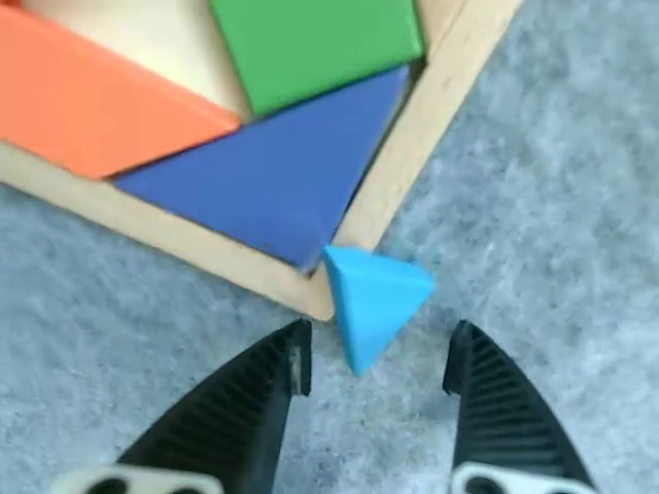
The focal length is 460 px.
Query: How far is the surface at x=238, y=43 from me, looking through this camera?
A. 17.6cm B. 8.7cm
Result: B. 8.7cm
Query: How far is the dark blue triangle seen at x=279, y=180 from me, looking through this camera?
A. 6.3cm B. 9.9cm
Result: B. 9.9cm
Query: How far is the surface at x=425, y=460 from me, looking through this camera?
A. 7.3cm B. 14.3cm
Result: B. 14.3cm
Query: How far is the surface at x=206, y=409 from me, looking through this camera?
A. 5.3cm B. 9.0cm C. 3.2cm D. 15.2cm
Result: B. 9.0cm
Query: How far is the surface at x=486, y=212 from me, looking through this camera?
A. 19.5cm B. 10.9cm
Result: B. 10.9cm
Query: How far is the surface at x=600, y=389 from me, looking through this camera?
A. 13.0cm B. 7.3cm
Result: A. 13.0cm
